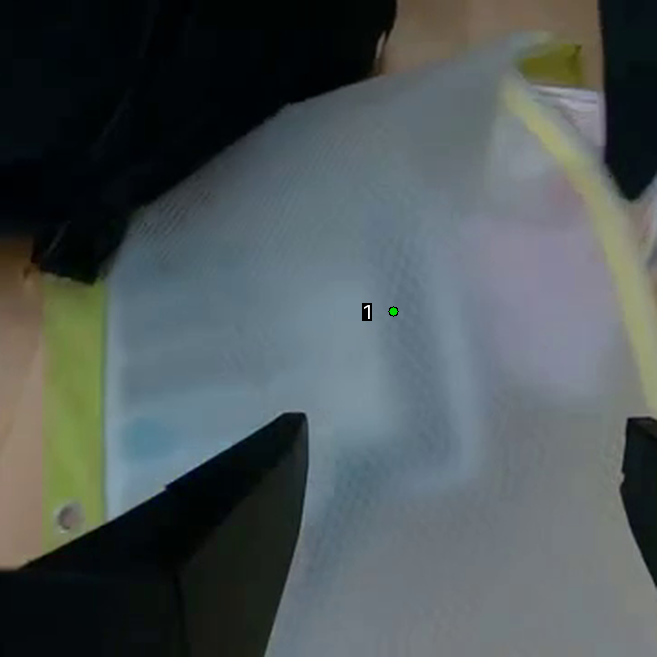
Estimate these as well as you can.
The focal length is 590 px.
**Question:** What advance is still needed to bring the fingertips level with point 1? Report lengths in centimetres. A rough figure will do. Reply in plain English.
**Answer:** About 14 cm.

